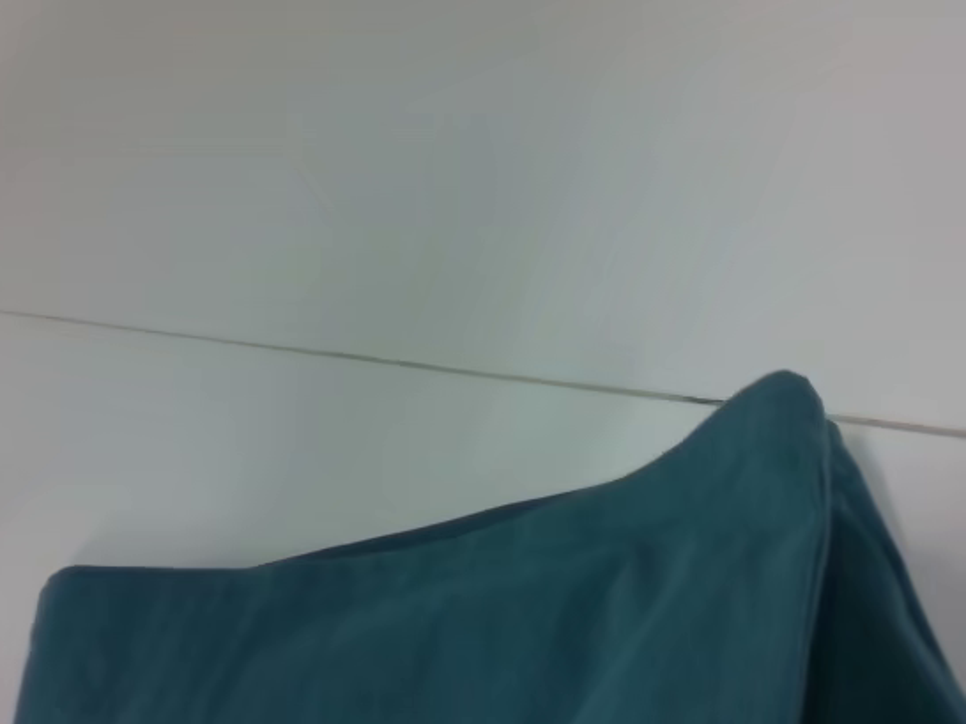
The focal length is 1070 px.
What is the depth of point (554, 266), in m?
0.413
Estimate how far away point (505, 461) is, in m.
0.364
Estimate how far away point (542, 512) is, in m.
0.347
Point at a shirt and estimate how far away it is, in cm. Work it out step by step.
Position in the image: (453, 689)
Edges: (38, 609), (920, 609)
Span in the image = 920 - 38 = 882 px
Actual span ≈ 28.0 cm
Distance from the camera = focal length × actual span / span in the image = 1070 × 28.0 / 882 = 34.0 cm
